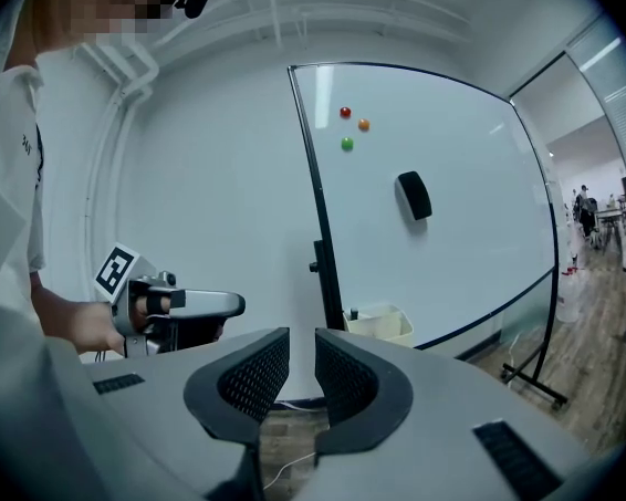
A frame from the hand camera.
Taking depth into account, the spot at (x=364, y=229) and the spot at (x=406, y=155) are 23.2 centimetres apart.
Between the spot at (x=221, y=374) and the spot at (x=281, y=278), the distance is 87.9 centimetres.
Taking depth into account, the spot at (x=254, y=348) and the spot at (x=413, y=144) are 52.3 centimetres apart.
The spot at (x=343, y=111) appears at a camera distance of 36.2 centimetres.
